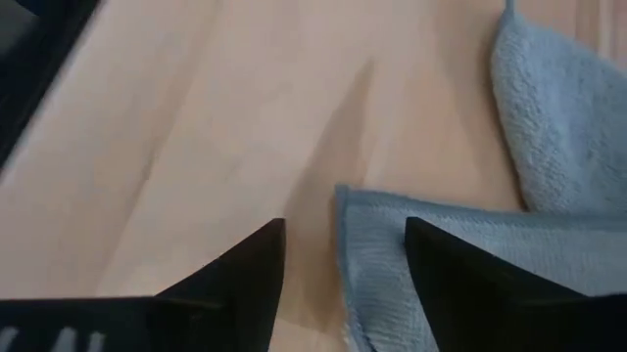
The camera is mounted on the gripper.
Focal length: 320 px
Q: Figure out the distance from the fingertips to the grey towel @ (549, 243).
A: Close to 83 millimetres.
